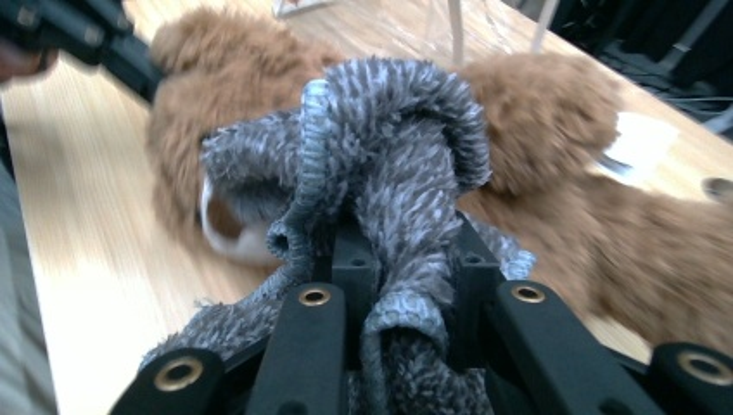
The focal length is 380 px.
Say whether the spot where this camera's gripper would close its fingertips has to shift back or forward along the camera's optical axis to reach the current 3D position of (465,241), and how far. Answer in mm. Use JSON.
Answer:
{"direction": "back", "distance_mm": 27}

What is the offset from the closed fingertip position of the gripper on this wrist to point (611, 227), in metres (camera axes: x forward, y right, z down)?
(0.087, 0.122, 0.004)

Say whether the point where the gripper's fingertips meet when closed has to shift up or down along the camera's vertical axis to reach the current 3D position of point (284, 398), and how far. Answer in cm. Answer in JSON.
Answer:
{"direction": "down", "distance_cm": 1.8}

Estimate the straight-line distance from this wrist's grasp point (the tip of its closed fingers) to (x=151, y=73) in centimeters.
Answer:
18.8

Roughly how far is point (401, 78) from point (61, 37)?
196 millimetres

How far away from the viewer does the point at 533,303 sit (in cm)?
6.7

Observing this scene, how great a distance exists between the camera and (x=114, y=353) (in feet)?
0.678

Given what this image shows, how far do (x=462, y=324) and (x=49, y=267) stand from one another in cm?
26.8

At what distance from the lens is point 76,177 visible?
277mm

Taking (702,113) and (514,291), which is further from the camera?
(702,113)

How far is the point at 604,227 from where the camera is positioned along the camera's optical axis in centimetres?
20.0

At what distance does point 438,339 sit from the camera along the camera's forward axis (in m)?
0.072

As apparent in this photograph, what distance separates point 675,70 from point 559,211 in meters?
2.169

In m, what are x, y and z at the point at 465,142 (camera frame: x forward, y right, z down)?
(0.096, 0.026, -0.016)

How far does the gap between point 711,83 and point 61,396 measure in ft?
7.658

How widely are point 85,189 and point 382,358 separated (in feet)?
0.948

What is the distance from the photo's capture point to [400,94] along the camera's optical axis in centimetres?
8.5

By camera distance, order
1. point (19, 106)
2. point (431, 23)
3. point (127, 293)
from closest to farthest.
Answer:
1. point (127, 293)
2. point (19, 106)
3. point (431, 23)

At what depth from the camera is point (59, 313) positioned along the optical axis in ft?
0.711

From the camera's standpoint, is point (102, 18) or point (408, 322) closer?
point (408, 322)

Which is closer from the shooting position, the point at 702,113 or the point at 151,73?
the point at 151,73

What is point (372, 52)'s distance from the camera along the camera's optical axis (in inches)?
16.81

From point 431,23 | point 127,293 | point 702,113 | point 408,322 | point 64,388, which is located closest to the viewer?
point 408,322

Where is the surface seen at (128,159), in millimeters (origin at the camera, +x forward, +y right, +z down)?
(293, -186, -37)

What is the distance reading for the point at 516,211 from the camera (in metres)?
0.199

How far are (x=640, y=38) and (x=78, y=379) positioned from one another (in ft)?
7.562

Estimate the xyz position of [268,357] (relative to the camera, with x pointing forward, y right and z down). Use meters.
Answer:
(0.056, -0.014, 0.022)
